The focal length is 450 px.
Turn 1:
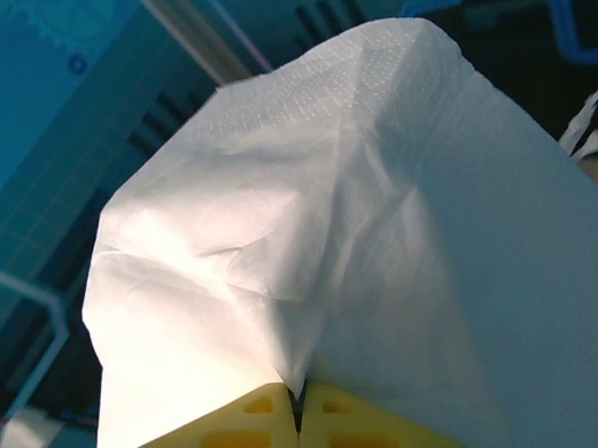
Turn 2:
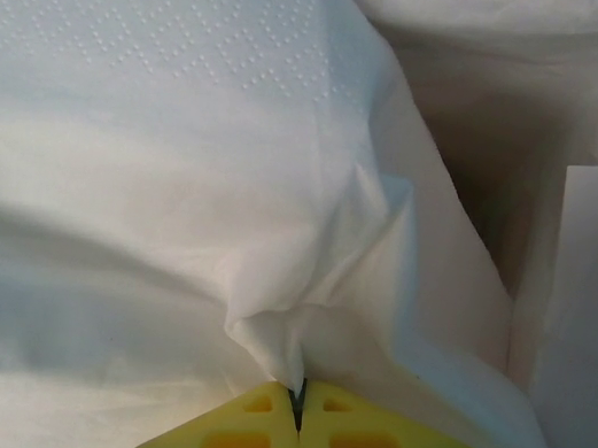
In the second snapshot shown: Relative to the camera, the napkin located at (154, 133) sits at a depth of 10.6cm.
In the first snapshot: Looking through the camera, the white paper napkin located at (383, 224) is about 10.5cm away.
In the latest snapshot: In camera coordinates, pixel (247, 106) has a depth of 10.3cm.
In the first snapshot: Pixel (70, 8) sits 66.6cm from the camera.
